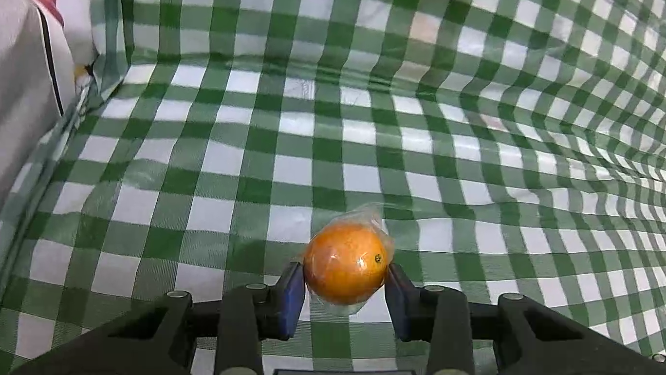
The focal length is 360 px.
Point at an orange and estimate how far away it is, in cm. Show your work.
Location: (346, 262)
Opposite edges: (333, 303), (356, 223)
Size in pixels = sqrt((356 - 333)**2 + (303 - 223)**2) = 83 px
Real size ~ 3.5 cm
Distance from the camera = focal length * real size / size in pixels = 360 * 3.5 / 83 = 15.2 cm
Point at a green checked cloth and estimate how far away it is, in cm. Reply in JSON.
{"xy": [498, 55], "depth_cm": 39.5}
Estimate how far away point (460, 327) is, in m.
0.078
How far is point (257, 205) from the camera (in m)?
0.276
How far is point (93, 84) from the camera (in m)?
0.291
